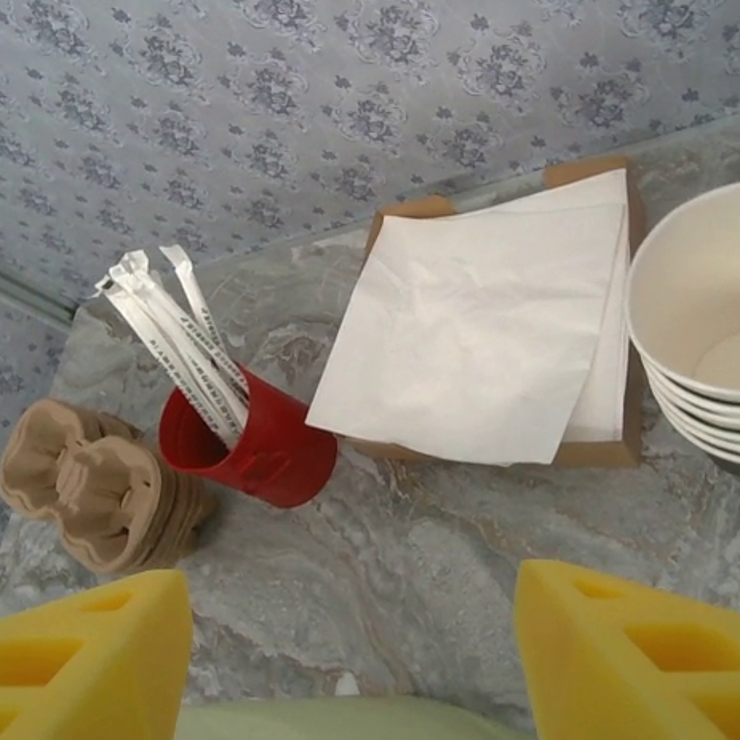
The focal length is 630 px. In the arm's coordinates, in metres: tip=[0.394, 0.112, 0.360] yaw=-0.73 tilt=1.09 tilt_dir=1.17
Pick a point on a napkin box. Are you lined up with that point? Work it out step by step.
Napkin box: at (620, 453)
Where the gripper would land if it went straight down: (689, 693)
Error right in the picture: about 0.003 m
Error up in the picture: about 0.127 m
Picture right, in the arm's axes = (cos(yaw), sin(yaw)) = (cos(-0.73), sin(-0.73)) = (0.745, -0.667)
Picture up, in the arm's axes = (-sin(yaw), cos(yaw)) = (0.667, 0.745)
Move = error right * picture right + error up * picture up = 0.003 * (0.745, -0.667) + 0.127 * (0.667, 0.745) = (0.087, 0.093) m
New position = tip + move = (0.394, 0.112) + (0.087, 0.093) = (0.481, 0.205) m
Length of the move = sqrt(0.087^2 + 0.093^2) = 0.127 m
Lined up (within 0.02 m)? 0.127 >= 0.02, so no
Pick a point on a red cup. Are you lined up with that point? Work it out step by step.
Red cup: at (280, 464)
Where the gripper would land if it went straight down: (689, 693)
Error right in the picture: about -0.230 m
Error up in the picture: about 0.163 m
Picture right, in the arm's axes = (cos(yaw), sin(yaw)) = (cos(-0.73), sin(-0.73)) = (0.745, -0.667)
Picture up, in the arm's axes = (-sin(yaw), cos(yaw)) = (0.667, 0.745)
Move = error right * picture right + error up * picture up = -0.230 * (0.745, -0.667) + 0.163 * (0.667, 0.745) = (-0.063, 0.275) m
New position = tip + move = (0.394, 0.112) + (-0.063, 0.275) = (0.331, 0.387) m
Length of the move = sqrt((-0.063)^2 + 0.275^2) = 0.282 m
Lined up (within 0.02 m)? 0.282 >= 0.02, so no
